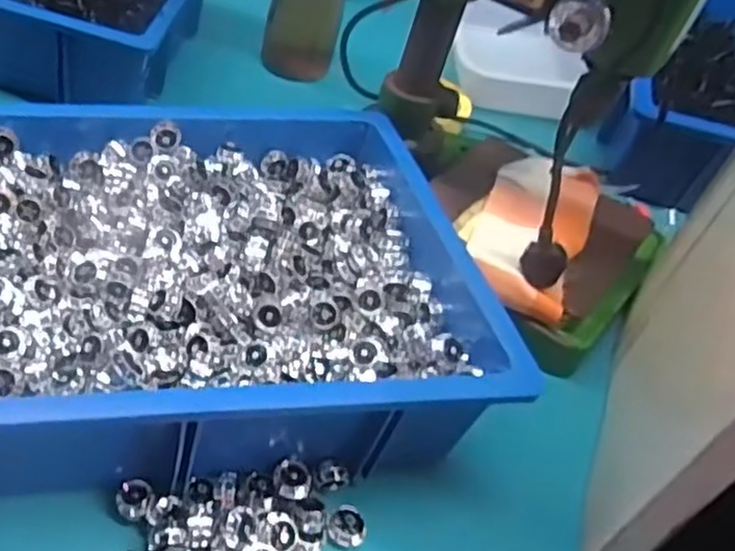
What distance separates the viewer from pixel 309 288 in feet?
1.848

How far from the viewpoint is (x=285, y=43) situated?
88.9cm

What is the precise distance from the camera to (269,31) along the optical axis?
89.1 centimetres

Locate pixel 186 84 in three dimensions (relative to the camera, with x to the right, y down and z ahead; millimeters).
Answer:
(-218, -230, 828)

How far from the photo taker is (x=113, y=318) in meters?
0.480

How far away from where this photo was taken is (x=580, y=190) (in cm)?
74.9

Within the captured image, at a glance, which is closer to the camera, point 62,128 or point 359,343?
point 359,343

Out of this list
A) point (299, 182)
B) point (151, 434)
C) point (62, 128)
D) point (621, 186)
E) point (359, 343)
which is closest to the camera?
point (151, 434)

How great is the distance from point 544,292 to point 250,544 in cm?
32.9

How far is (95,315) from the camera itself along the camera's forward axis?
48.2 cm

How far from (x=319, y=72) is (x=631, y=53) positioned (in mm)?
453

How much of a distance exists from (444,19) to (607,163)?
33.8 centimetres

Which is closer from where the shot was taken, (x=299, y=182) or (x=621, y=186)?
(x=299, y=182)

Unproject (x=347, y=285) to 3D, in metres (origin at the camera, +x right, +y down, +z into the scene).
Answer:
(-0.019, 0.008, 0.585)

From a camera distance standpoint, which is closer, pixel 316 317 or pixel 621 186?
pixel 316 317

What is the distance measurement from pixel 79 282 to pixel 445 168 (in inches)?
15.54

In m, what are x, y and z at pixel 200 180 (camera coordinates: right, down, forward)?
(-0.142, -0.080, 0.585)

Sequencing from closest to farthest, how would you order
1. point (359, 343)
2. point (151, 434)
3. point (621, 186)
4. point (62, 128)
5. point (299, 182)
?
1. point (151, 434)
2. point (359, 343)
3. point (62, 128)
4. point (299, 182)
5. point (621, 186)

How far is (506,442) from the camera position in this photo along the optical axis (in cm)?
59.0

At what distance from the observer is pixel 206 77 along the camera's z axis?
2.805 ft

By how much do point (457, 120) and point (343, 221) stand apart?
0.367 metres

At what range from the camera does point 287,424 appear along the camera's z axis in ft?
1.589

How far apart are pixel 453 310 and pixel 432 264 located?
0.140ft
